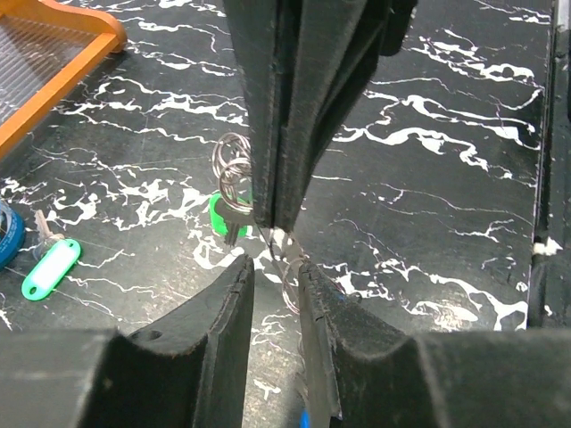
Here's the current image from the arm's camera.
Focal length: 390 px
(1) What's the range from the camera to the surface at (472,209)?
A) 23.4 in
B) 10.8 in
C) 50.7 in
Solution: B)
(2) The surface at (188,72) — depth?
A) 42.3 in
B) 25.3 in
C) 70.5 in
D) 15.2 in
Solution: D)
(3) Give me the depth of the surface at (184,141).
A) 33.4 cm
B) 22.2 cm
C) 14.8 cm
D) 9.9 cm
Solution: A)
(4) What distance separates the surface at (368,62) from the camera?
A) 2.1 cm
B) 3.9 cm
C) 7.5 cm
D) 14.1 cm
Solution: D)
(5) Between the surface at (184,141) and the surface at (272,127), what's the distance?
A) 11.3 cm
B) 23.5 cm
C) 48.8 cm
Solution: B)
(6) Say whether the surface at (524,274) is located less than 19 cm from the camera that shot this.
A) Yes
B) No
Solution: B)
